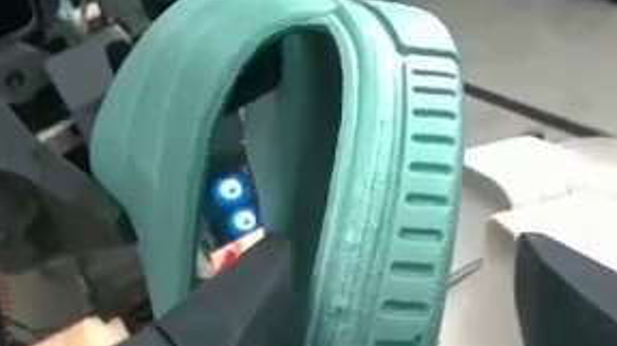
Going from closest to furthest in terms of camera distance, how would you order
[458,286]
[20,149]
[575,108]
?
1. [20,149]
2. [458,286]
3. [575,108]

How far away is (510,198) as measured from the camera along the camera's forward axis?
45.5 cm

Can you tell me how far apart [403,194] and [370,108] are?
14 millimetres

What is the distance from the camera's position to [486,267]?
457mm

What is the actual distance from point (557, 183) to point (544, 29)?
320.2cm

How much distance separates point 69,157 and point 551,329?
16.5cm

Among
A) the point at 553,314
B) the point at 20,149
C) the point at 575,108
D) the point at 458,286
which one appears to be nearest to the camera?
the point at 553,314

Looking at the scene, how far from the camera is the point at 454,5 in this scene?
4138 millimetres

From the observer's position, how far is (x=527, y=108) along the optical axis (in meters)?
2.816

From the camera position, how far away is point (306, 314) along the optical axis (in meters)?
0.101

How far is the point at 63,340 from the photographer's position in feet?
2.907

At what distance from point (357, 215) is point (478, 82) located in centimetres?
319.6

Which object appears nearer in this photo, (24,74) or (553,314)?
(553,314)

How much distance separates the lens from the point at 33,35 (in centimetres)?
24.7

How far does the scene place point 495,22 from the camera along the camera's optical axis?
3691 mm

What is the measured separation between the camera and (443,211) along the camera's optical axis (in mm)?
100

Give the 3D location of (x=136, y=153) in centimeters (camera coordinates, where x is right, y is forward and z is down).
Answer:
(-4.1, 17.2, -0.5)

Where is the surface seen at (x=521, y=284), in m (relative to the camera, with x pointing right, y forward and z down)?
(0.032, 0.105, 0.017)

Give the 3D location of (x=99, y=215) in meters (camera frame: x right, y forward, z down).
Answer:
(-0.059, 0.203, 0.012)

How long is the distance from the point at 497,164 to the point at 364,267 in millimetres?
412

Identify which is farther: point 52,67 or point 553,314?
point 52,67

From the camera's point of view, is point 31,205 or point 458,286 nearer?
point 31,205
